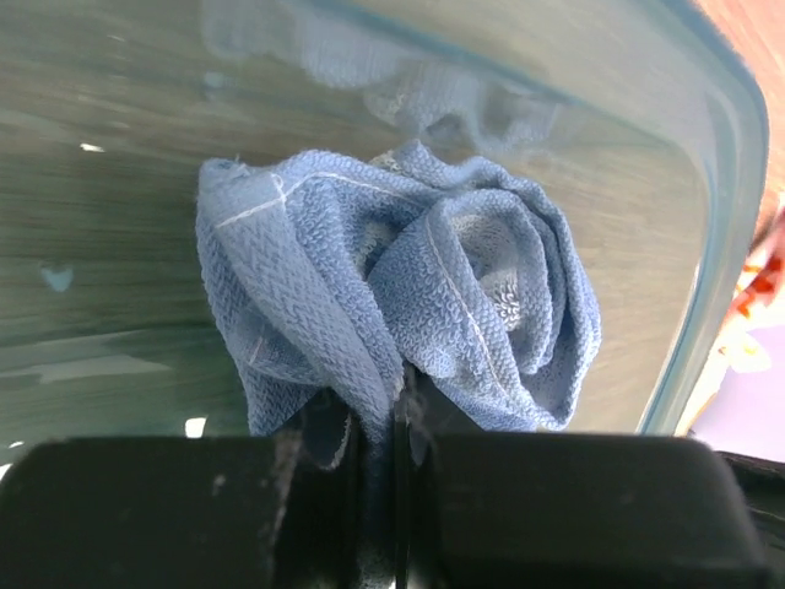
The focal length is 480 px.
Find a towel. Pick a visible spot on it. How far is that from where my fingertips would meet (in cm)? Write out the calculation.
Where the fingertips would meet: pixel (382, 356), depth ≈ 14.9 cm
Towel: pixel (347, 269), depth ≈ 9.9 cm
Ahead = object depth − fingertip depth = 9.9 − 14.9 = -5.0 cm
Right of the fingertips ≈ -0.6 cm
Down from the fingertips ≈ -2.4 cm
Straight-line distance = √(ahead² + right² + down²) = √((-5.0)² + (-0.6)² + (-2.4)²) = 5.6 cm
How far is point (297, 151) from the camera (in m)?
0.12
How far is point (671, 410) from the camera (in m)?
0.51
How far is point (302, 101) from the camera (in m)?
0.12
